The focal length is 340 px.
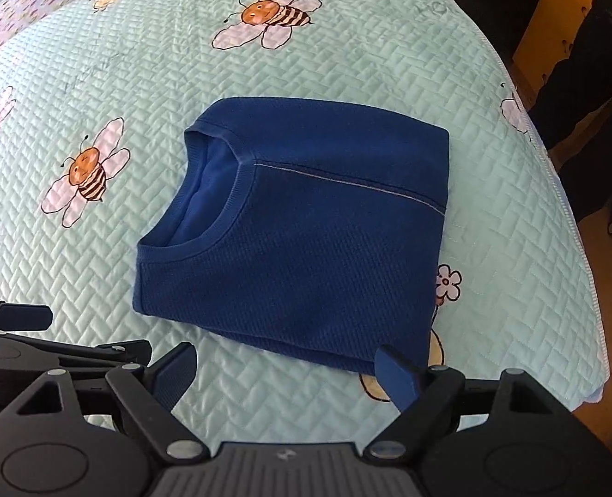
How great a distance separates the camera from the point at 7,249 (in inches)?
12.25

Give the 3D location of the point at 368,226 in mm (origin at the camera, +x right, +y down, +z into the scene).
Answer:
(46, -16, 251)

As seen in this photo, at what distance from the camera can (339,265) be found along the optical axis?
0.798ft

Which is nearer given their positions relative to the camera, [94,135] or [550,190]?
[550,190]

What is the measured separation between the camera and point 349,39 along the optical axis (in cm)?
37.0

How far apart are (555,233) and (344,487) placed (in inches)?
13.06

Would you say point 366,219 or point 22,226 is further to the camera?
point 22,226

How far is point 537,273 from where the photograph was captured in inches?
10.30

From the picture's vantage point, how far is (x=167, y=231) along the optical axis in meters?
0.280

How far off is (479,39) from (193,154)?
1.322 feet

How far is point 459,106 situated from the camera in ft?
1.057

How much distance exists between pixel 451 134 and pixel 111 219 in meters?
0.354

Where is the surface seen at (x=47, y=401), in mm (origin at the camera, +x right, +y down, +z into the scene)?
(-67, 39, 64)

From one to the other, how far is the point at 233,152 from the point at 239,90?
11.0 centimetres

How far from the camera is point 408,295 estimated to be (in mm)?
235

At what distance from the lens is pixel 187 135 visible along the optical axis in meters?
0.314

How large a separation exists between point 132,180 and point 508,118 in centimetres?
41.1

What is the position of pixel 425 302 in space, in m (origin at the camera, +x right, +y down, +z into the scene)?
(0.087, 0.038, 0.237)

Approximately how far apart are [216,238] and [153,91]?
254 millimetres

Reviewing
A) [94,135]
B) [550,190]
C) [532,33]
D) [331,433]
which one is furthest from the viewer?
[532,33]

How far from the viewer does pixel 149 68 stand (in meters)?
0.384

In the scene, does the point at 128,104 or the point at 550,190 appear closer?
the point at 550,190

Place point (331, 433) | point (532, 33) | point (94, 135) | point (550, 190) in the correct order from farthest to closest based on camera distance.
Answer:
point (532, 33)
point (94, 135)
point (550, 190)
point (331, 433)
